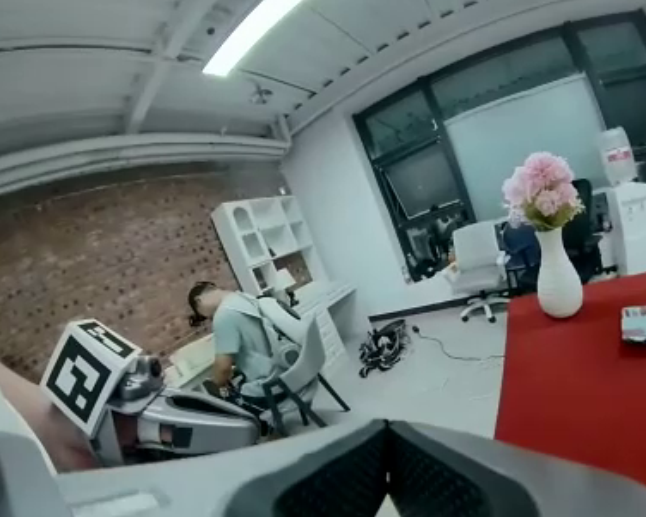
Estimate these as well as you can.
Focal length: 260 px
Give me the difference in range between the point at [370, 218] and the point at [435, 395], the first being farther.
1.62 m
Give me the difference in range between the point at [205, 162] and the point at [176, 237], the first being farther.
0.44 m
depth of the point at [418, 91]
2.68 m
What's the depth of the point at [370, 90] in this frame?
2.69 m
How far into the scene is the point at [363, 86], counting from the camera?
2.63 m
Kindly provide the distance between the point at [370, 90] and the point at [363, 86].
0.11 m
